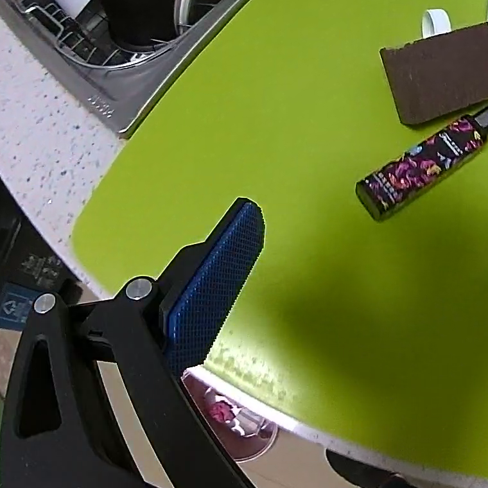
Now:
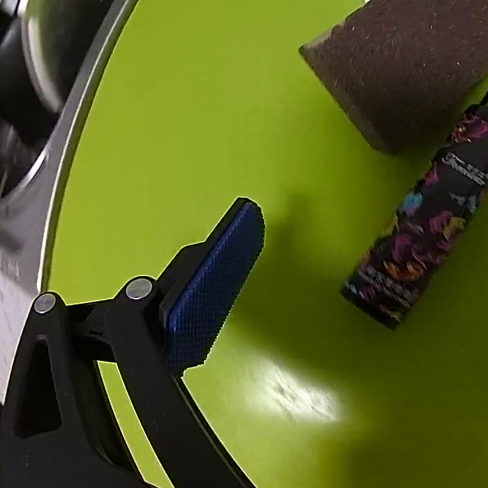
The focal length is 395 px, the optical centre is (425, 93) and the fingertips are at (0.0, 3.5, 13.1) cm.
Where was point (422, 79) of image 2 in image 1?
[443, 89]
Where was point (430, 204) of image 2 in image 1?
[425, 153]
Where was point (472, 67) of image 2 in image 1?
[474, 94]
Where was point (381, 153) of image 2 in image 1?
[404, 125]
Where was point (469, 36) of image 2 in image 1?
[478, 77]
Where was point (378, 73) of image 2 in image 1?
[421, 77]
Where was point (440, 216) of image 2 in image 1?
[428, 162]
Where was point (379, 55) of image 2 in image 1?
[424, 68]
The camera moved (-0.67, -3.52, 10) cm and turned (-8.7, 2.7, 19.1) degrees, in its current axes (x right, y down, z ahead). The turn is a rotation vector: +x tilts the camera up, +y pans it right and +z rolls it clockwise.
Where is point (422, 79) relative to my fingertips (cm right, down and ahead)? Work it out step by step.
Same point in image 1: (443, 89)
Lens distortion: small
Corrected for the turn = (443, 89) rotated by (8.7, -2.7, -19.1) degrees = (412, 27)
Parallax in y = 27 - 79 = -52 px
Pixels from centre = 27 - 93 = -66 px
Depth = (focal length × move down - pixels from centre × move ahead) / parallax = (395 × (-3.52) - (-66) × 10) / (-52) = (-1390.4 - (-660)) / (-52) = -730.4 / (-52) = 14.0 cm
Right of the camera = (x - centre x) × depth / focal length = (422 - 425) × 14.0 / 395 = -0.1 cm
Down from the camera = (y - centre y) × depth / focal length = (79 - 93) × 14.0 / 395 = -0.5 cm
From the fingertips = (right, down, depth) - fingertips = (-0.1, -0.5, 14.0) - (0.0, 3.5, 13.1) = (-0.1, -4.0, 0.9) cm
Between the fingers? no
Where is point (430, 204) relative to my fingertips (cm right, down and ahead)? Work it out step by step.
Same point in image 1: (425, 153)
Lens distortion: small
Corrected for the turn = (425, 153) rotated by (8.7, -2.7, -19.1) degrees = (416, 93)
Parallax in y = 93 - 204 = -111 px
Pixels from centre = 93 - 93 = 0 px
Depth = (focal length × move down - pixels from centre × move ahead) / parallax = (395 × (-3.52) - 0 × 10) / (-111) = (-1390.4 - 0) / (-111) = -1390.4 / (-111) = 12.5 cm
Right of the camera = (x - centre x) × depth / focal length = (430 - 425) × 12.5 / 395 = 0.2 cm
Down from the camera = (y - centre y) × depth / focal length = (204 - 93) × 12.5 / 395 = 3.5 cm
From the fingertips = (right, down, depth) - fingertips = (0.2, 3.5, 12.5) - (0.0, 3.5, 13.1) = (0.2, 0.0, -0.6) cm
Between the fingers? yes
